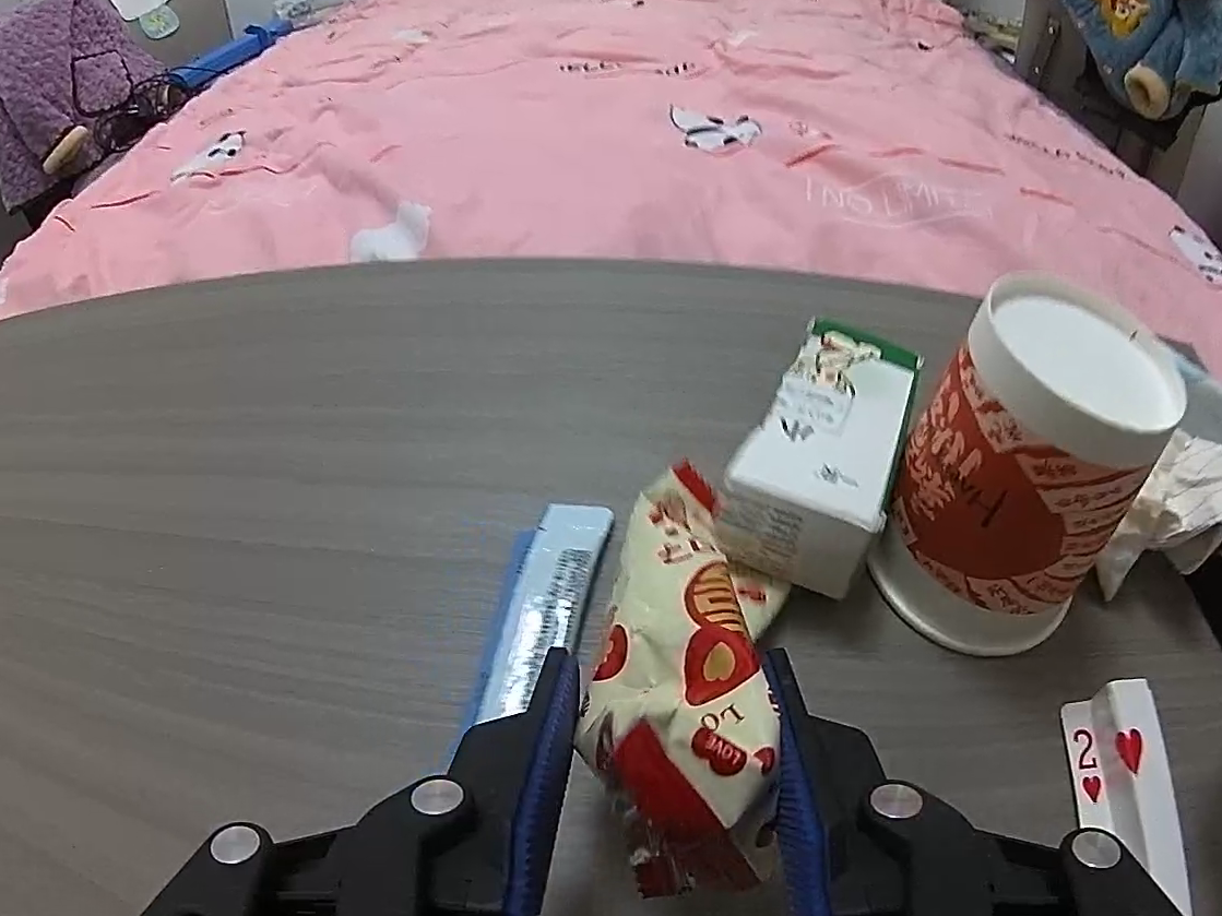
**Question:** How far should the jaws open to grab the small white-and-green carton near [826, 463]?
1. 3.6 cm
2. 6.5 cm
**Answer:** 1

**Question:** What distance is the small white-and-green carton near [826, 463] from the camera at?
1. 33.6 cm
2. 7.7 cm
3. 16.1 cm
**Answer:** 3

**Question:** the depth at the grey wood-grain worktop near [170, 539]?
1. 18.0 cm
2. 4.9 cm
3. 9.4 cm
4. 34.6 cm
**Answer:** 1

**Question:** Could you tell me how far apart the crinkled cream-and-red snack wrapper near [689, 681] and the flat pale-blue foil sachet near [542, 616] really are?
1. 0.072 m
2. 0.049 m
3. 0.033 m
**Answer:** 1

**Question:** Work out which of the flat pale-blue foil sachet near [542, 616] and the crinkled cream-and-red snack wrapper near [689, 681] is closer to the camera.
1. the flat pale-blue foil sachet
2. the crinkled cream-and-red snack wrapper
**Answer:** 2

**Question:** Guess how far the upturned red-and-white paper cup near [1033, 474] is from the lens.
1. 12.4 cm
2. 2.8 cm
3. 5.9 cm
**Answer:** 1

